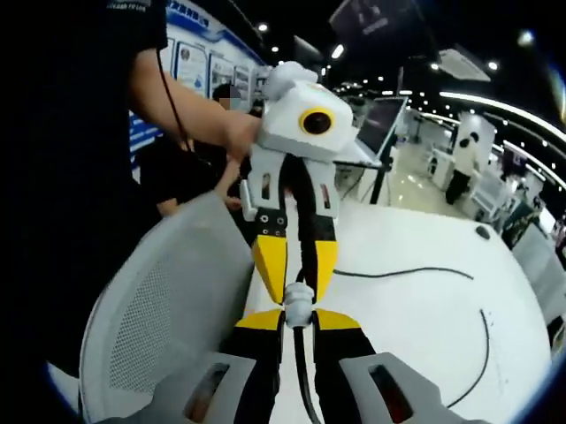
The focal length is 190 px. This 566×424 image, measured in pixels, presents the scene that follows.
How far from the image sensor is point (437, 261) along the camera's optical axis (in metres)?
0.40

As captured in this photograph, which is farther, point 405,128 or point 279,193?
point 405,128

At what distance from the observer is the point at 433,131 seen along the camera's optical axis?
3.83 meters

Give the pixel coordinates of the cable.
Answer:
(303, 365)

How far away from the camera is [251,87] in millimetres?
3067

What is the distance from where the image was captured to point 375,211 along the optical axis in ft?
1.90

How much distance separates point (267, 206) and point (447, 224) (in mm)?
770

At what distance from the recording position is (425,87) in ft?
10.74

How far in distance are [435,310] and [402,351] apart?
13.6 cm

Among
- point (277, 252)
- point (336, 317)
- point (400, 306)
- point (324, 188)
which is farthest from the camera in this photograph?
point (400, 306)

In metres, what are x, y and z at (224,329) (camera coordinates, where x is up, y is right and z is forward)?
(-0.177, -0.108, 0.252)

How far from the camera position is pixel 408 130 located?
4456 mm

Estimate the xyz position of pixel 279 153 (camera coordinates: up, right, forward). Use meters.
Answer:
(0.061, -0.011, 0.164)

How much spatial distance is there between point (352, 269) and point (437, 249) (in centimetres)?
32.1

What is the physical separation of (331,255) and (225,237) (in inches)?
8.70

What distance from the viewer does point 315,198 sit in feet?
0.55

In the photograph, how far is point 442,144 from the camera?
142.54 inches

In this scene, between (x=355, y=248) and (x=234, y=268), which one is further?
(x=355, y=248)
